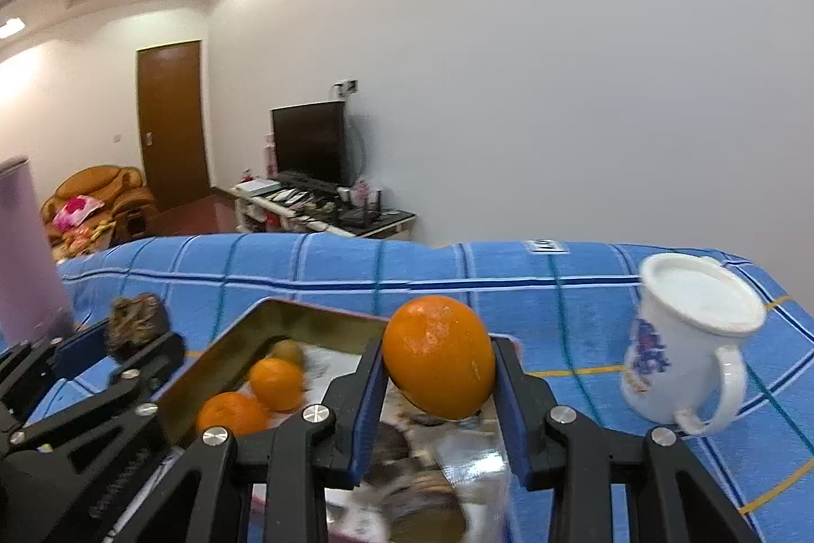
Operator: If the orange at 436,345 tows the white mug behind it, which way is the pair heading in the image, right or left?
Robot: left
Operator: If I tell someone standing where the camera is to look left of the white mug to find the orange at 436,345, is that correct advice?
Robot: yes
Operator: Does the orange at 436,345 fall short of being as close to the camera as the white mug?
Robot: no
